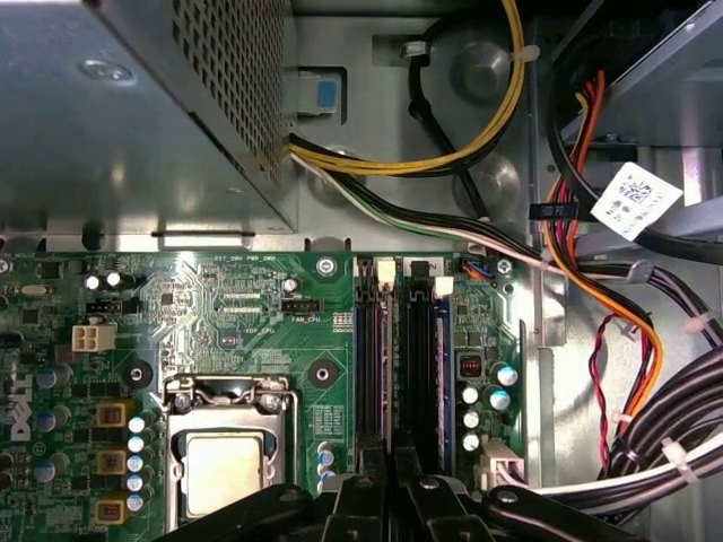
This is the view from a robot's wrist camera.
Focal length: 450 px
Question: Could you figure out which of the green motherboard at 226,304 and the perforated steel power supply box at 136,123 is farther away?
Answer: The green motherboard is the more distant one.

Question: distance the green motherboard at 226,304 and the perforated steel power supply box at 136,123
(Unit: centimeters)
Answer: They're about 11.7 centimeters apart.

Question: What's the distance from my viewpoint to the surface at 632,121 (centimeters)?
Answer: Somewhere near 16.7 centimeters.

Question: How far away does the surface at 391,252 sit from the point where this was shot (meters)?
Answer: 0.186 meters.

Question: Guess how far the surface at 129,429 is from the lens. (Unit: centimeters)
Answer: It's 17.4 centimeters away.

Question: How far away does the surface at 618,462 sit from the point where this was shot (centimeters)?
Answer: 12.7 centimeters.

